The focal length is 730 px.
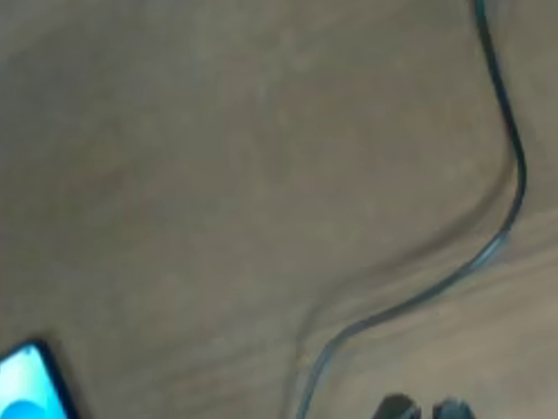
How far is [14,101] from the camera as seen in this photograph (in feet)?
1.78

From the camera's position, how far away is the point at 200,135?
1.549 ft

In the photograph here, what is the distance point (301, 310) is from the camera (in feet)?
1.44

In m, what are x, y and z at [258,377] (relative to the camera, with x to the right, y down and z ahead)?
(-0.009, 0.100, 0.453)

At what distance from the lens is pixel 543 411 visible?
0.37 metres

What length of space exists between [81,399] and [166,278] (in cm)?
10.2

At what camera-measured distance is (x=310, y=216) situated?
0.44 meters

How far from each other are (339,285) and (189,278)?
0.10 metres

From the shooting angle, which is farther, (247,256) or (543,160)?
(247,256)

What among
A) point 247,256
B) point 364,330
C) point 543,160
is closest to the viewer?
point 543,160

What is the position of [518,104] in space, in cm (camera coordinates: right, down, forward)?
(13.0, -5.7, 37.8)

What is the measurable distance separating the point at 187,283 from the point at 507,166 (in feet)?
0.70

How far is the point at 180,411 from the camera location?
0.48 metres

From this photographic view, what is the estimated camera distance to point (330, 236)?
1.414 feet

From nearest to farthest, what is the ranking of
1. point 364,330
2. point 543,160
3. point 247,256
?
1. point 543,160
2. point 364,330
3. point 247,256

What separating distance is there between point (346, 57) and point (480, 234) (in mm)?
130

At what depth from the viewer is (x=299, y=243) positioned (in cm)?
44.1

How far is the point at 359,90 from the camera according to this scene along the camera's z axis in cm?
42.1

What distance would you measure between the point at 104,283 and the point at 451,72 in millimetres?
263

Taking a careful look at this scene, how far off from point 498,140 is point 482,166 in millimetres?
17

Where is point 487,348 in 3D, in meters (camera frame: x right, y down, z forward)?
(0.114, 0.076, 0.387)

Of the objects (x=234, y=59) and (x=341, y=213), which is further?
(x=234, y=59)

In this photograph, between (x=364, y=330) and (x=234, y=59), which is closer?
(x=364, y=330)
